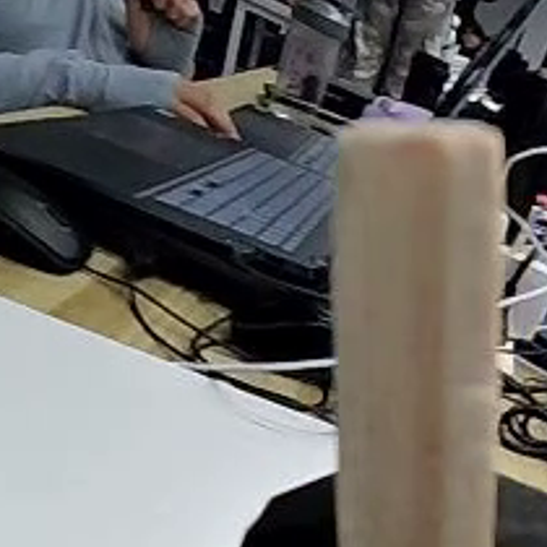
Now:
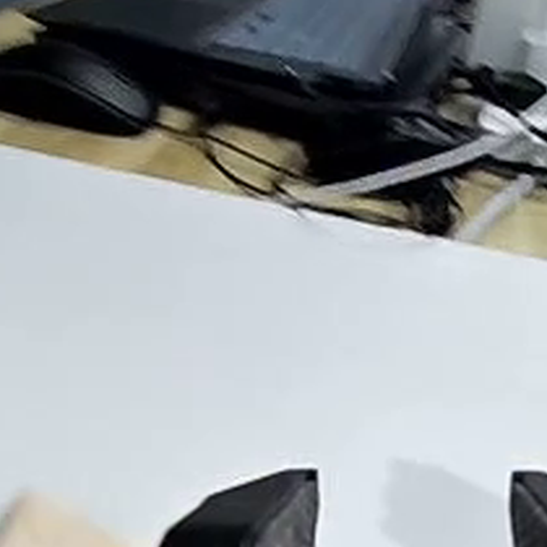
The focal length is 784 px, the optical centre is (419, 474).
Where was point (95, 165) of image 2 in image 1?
[5, 297]
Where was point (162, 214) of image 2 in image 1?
[66, 360]
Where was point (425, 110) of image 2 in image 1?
hidden
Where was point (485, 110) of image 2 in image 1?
hidden
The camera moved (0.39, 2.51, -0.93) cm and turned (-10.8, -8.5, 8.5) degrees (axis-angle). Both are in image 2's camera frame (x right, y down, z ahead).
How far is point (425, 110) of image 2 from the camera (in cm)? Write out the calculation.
Match in image 1: hidden, so can't triangulate
Depth by eye ≈ 54.8 cm
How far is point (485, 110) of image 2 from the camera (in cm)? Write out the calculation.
Match in image 1: hidden, so can't triangulate
Depth by eye ≈ 59.5 cm
